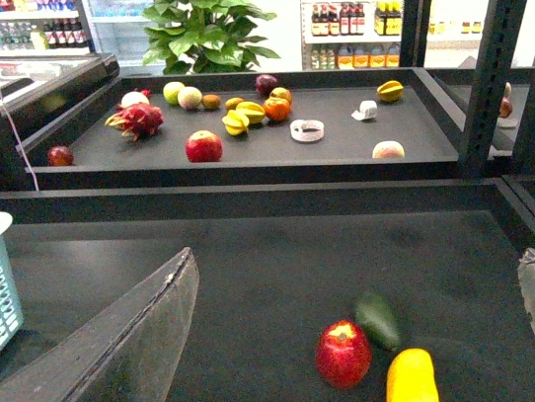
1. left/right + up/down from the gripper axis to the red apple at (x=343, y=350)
2.5 cm right / 37.9 cm down
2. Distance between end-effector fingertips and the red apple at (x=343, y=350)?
44.9 cm
